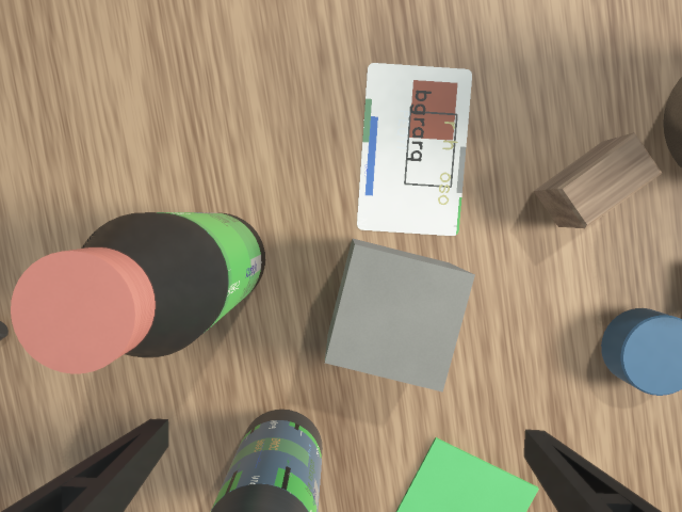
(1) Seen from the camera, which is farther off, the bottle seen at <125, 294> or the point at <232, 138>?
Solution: point at <232, 138>
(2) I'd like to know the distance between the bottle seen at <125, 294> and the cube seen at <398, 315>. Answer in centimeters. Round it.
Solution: 12
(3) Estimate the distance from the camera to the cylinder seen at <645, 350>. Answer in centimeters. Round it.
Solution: 25
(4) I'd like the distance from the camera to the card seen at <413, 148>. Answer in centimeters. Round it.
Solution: 26
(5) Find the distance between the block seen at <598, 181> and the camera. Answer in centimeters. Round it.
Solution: 23
